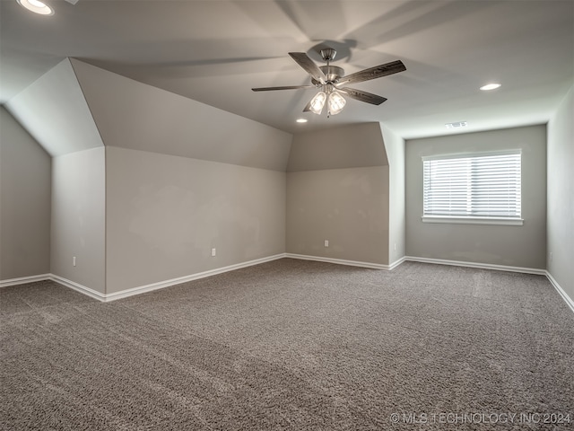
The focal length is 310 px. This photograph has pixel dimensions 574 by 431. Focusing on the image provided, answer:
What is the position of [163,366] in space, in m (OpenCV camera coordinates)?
(-0.90, 1.10, 2.24)

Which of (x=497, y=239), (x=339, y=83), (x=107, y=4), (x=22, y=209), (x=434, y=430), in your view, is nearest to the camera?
(x=434, y=430)

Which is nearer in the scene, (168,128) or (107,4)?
(107,4)

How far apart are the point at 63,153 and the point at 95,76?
76.8 inches

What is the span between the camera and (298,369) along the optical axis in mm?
2211

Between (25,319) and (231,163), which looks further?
(231,163)

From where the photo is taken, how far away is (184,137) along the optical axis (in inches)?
171

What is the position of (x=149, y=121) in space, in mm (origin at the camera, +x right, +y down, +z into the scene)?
(-1719, -1170, 3844)

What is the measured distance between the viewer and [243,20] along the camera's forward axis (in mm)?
2238

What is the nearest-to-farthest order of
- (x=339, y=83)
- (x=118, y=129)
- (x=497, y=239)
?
(x=339, y=83) → (x=118, y=129) → (x=497, y=239)

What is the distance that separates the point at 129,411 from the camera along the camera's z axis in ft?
5.80

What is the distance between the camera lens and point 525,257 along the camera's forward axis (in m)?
5.28

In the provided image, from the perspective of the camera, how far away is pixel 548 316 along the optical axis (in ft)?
10.6

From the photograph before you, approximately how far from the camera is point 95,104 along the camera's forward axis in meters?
3.30

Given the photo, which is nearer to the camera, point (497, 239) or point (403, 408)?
point (403, 408)

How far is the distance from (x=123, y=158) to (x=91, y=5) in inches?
81.3

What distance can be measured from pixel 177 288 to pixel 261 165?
9.40ft

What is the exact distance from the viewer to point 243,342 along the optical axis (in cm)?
264

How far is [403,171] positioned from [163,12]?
5.22m

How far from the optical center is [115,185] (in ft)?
12.5

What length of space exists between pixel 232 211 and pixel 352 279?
2.36 meters

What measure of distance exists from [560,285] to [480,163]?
95.7 inches

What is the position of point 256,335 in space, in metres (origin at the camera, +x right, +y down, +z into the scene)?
(-0.28, 1.08, 2.78)
